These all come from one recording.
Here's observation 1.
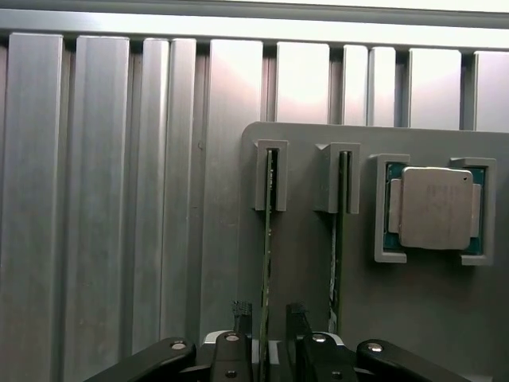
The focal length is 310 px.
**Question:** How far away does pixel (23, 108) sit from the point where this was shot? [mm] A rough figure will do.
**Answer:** 183

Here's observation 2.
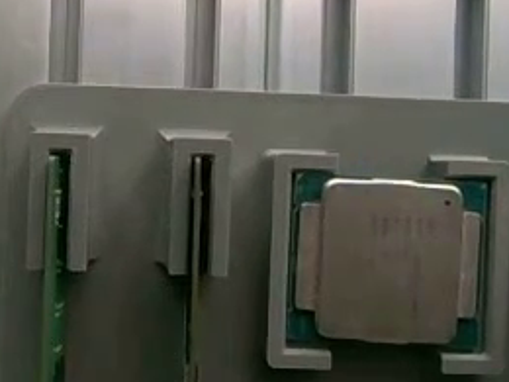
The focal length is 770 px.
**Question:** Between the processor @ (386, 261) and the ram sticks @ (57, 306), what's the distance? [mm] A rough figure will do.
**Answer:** 88

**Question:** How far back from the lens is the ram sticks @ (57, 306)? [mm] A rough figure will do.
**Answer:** 200

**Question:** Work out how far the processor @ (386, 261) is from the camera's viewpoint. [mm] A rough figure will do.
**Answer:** 216

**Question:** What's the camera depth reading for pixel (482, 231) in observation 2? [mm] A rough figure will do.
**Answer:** 224

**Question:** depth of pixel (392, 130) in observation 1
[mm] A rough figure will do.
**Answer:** 180

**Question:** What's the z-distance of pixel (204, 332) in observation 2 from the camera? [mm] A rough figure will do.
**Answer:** 221

